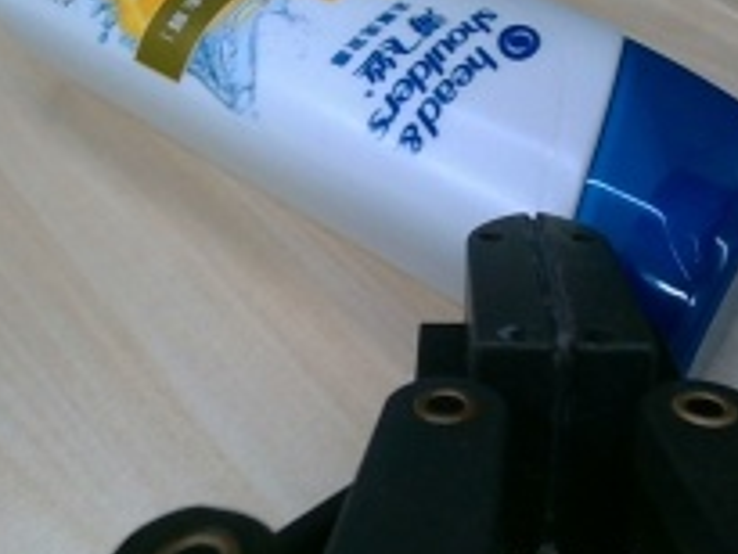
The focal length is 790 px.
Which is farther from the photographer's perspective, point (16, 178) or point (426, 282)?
point (16, 178)

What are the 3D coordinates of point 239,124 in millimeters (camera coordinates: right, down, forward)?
(-23, -27, 141)

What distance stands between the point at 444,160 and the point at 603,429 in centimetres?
4.3

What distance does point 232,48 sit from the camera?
0.139m

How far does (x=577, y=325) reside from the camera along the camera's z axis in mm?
75

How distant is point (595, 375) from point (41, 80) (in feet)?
0.577

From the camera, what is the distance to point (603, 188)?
91 millimetres

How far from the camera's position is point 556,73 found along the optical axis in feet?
0.324

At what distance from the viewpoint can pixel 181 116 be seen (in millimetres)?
150

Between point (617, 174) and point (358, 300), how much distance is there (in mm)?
68

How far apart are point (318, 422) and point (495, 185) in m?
0.061

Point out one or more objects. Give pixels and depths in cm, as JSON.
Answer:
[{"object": "blue cap", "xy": [689, 174], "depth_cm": 8.8}, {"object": "bottle", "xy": [304, 66], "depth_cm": 13.2}]

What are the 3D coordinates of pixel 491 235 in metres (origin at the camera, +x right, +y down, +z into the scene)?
(0.015, -0.005, 0.093)

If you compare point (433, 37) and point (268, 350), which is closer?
point (433, 37)

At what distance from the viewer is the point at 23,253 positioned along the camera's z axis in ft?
0.575

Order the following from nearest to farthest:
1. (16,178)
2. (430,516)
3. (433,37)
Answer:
(430,516)
(433,37)
(16,178)

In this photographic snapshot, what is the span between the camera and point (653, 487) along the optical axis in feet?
0.211

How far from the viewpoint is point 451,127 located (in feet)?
0.348
